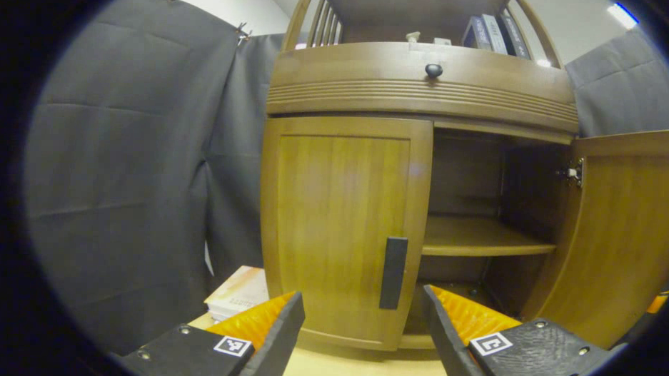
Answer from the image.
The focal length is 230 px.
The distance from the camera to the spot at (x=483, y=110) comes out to 27.6 cm.
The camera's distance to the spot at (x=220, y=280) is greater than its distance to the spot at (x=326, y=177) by 64.3 cm.
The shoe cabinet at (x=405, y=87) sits 31.3 cm from the camera.
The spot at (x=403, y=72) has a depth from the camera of 31.1 cm.
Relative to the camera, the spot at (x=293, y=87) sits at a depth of 37.4 cm.
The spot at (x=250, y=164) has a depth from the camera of 98.6 cm.
